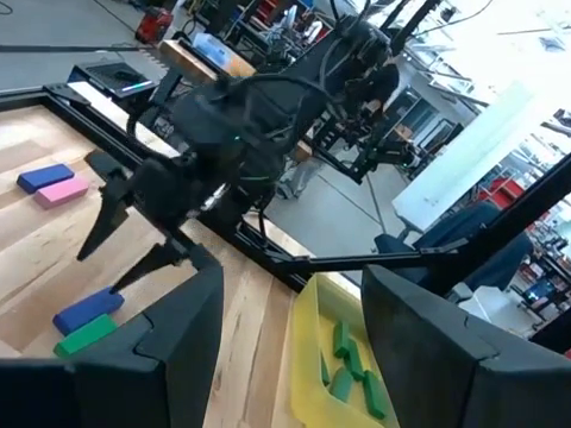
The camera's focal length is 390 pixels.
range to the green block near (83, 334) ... 375 millimetres
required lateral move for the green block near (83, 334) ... left
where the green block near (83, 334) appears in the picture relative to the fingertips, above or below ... below
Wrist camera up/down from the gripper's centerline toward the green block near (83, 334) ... down
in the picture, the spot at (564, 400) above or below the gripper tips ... below
